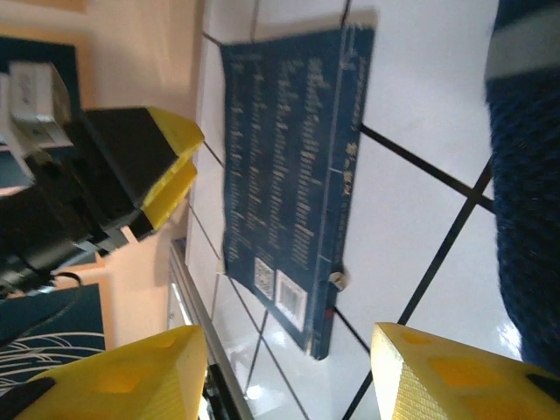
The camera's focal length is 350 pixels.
Pixel (333, 307) lies at roughly 20.1 cm from the camera.
The 3D distance between pixel (333, 307) and pixel (339, 45) comes to 13.9 cm.
Between pixel (384, 19) and pixel (492, 24), the lens is nearest to pixel (492, 24).
